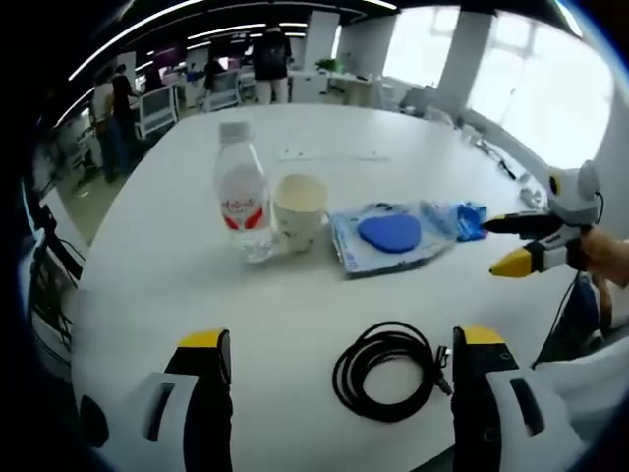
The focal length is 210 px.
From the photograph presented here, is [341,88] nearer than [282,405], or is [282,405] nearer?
[282,405]

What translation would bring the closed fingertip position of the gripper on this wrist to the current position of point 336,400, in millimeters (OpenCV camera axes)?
(5, 107, 42)

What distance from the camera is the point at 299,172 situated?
40.7 centimetres

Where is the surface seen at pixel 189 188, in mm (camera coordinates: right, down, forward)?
(-294, -112, 339)

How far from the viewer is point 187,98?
240.1 centimetres

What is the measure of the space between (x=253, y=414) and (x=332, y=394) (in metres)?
0.085

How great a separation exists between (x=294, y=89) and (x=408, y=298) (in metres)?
3.060

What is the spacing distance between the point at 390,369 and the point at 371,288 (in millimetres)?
104

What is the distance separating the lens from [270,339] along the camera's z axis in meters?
0.199

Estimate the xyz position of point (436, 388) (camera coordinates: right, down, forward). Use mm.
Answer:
(120, 169, 177)

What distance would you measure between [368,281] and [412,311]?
2.76 inches

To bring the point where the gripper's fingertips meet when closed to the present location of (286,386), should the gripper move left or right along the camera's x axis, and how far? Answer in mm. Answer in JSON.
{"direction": "left", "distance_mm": 45}

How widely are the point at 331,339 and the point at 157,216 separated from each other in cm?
36.4

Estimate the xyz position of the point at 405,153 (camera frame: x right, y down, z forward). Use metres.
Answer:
(0.215, -0.269, 0.564)

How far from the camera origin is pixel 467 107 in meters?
1.822

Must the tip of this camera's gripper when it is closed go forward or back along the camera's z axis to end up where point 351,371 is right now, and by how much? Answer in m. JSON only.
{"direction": "forward", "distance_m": 0.060}

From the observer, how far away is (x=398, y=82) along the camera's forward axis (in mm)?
2748

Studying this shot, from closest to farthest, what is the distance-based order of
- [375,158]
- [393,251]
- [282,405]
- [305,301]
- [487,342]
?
1. [487,342]
2. [282,405]
3. [305,301]
4. [393,251]
5. [375,158]

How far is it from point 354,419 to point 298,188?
27.1cm

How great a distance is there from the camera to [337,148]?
0.504 metres

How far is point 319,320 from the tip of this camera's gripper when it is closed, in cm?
10.6

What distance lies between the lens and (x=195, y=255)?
9.80 inches

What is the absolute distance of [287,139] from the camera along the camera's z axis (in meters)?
0.515

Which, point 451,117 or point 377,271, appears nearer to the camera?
point 377,271

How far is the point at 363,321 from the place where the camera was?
22.8 centimetres

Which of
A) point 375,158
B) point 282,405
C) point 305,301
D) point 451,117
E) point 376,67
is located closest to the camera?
point 282,405

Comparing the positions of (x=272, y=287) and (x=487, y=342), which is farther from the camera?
(x=272, y=287)
